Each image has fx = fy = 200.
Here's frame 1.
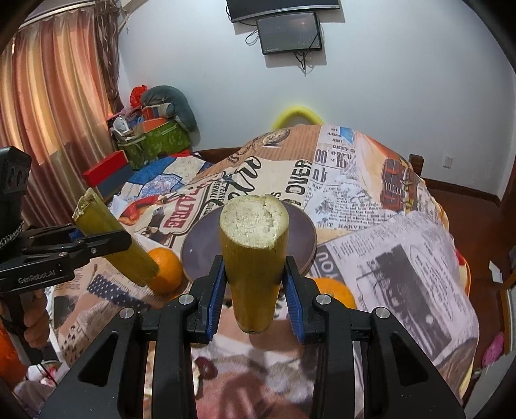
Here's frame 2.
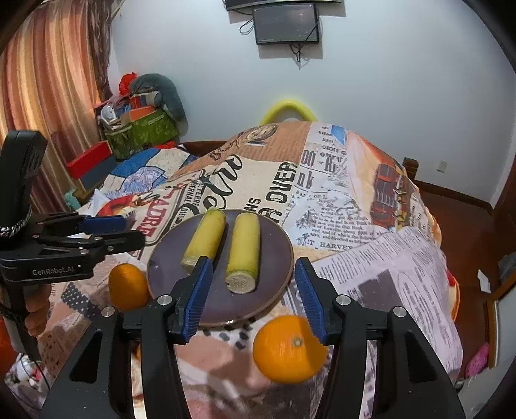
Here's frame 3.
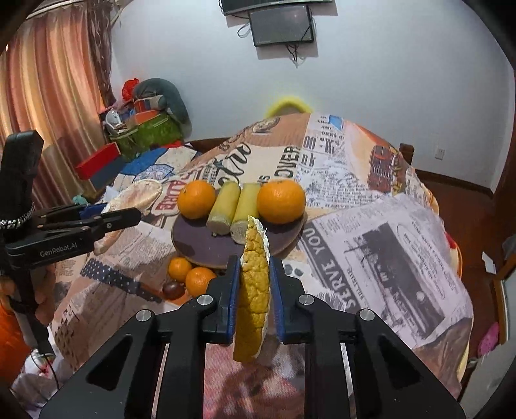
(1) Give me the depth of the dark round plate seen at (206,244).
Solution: 27.2 centimetres
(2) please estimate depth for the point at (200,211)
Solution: 29.3 centimetres
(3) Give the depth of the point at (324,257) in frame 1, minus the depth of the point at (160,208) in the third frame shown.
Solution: -10.2 centimetres
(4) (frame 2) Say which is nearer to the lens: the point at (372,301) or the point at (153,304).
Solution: the point at (153,304)
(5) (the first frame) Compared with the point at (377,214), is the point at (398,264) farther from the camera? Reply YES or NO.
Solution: NO
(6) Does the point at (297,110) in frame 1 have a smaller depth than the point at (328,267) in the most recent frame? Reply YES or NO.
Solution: NO
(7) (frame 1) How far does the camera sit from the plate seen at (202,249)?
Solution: 29.2 centimetres
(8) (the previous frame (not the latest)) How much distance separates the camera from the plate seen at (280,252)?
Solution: 24.8 centimetres
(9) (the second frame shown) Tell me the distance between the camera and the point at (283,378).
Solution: 11.9 centimetres
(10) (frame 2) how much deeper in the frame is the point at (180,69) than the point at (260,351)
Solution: 108.6 centimetres
